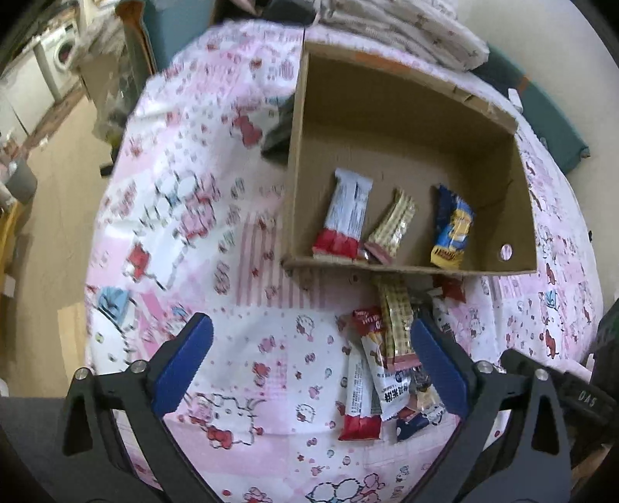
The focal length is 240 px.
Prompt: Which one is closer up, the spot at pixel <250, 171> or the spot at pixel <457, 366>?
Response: The spot at pixel <457, 366>

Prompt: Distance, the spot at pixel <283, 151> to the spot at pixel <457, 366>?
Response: ~275 mm

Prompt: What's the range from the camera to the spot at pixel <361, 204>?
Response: ~236 mm

